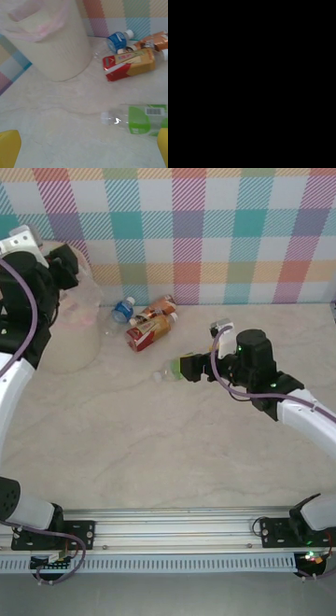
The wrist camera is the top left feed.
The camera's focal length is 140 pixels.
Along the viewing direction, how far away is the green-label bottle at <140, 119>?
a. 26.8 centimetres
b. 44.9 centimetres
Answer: a.
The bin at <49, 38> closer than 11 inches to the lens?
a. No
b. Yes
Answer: a.
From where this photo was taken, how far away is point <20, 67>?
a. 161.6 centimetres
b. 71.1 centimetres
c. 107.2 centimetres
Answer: b.
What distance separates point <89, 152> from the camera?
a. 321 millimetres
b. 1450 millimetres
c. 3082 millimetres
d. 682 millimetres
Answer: a.
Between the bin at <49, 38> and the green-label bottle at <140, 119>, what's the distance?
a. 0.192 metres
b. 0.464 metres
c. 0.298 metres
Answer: c.
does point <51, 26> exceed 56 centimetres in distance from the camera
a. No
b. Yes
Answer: a.
